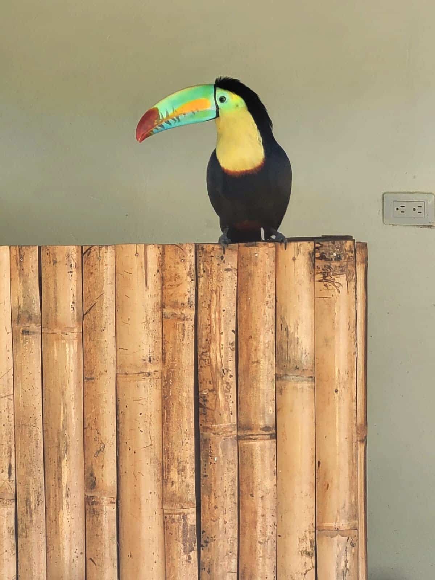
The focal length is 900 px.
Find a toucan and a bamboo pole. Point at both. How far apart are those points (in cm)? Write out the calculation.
Toucan: at (233, 156), depth ≈ 151.3 cm
Bamboo pole: at (294, 410), depth ≈ 147.7 cm
Offset across the image ≈ 43.2 cm
Depth offset = 151.3 - 147.7 = 3.6 cm
Distance = √(offset across the image² + depth offset²) = √(43.2² + 3.6²) = 43.3 cm
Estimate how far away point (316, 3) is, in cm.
200.5
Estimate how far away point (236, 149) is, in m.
1.510
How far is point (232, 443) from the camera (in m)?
1.486
